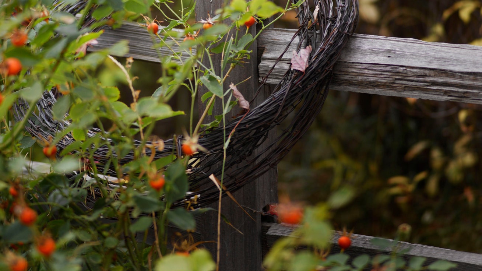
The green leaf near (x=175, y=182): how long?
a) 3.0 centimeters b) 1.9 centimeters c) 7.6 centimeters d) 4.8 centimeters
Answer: d)
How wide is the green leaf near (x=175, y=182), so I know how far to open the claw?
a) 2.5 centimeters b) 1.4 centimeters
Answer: a)
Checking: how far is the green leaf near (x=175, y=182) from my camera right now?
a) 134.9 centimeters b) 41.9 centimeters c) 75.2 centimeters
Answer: c)
